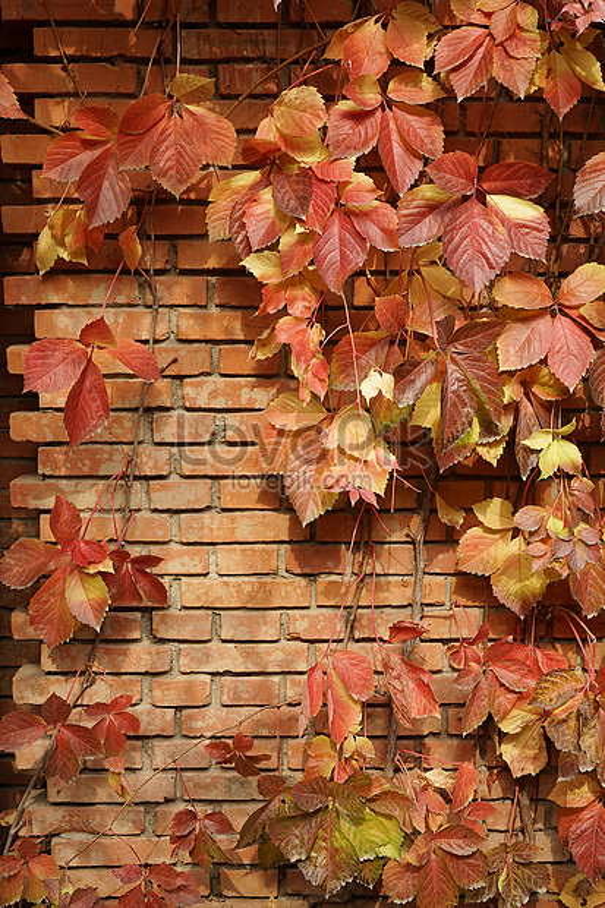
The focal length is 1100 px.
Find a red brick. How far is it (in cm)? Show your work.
Location: (101, 460)
Endpoints: (38, 460), (169, 460)
Size in the image = 169 - 38 = 131 px
Actual size: about 24.0 cm
Distance from the camera = focal length * actual size / size in the image = 1100 * 24.0 / 131 = 201.5 cm
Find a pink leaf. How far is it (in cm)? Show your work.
Location: (339, 251)
Endpoints: (334, 292), (343, 211)
Size in the image = sqrt((343 - 334)^2 + (292 - 211)^2) = 81 px
Actual size: about 13.7 cm
Distance from the camera = focal length * actual size / size in the image = 1100 * 13.7 / 81 = 186.0 cm
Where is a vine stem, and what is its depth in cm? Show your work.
Location: (416, 601)
Endpoints: (387, 773), (434, 463)
Size in the image = sqrt((434 - 387)^2 + (773 - 463)^2) = 314 px
Actual size: about 58.3 cm
Distance from the camera = focal length * actual size / size in the image = 1100 * 58.3 / 314 = 204.2 cm
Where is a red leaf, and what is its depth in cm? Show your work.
Location: (87, 404)
Endpoints: (76, 444), (95, 365)
Size in the image = sqrt((95 - 76)^2 + (444 - 365)^2) = 81 px
Actual size: about 13.8 cm
Distance from the camera = focal length * actual size / size in the image = 1100 * 13.8 / 81 = 187.4 cm
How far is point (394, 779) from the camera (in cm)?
205.3
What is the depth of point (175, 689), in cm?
204.4
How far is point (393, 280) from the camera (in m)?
1.990
